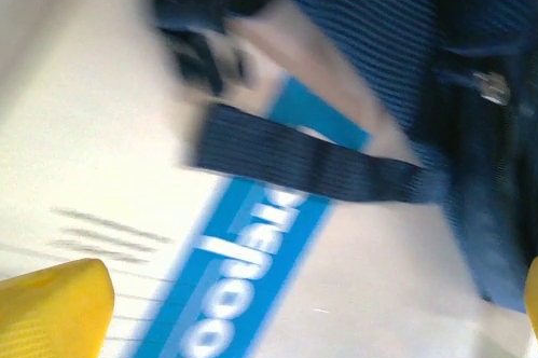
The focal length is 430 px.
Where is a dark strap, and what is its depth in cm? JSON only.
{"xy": [242, 145], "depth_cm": 15.9}
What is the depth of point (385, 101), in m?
0.183
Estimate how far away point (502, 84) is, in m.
0.192
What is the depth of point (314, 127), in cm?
18.5
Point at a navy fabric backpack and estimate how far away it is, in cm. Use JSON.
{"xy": [506, 47], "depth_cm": 17.3}
